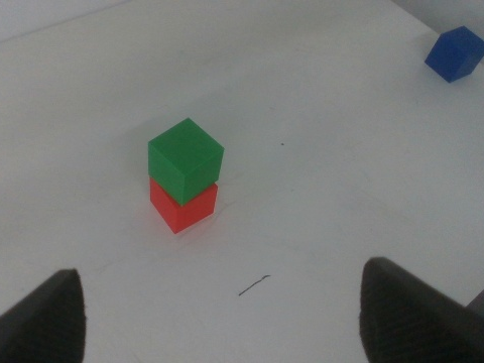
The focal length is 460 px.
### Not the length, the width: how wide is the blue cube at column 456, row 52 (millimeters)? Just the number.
67

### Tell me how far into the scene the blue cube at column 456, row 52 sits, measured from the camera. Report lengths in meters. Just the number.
0.628

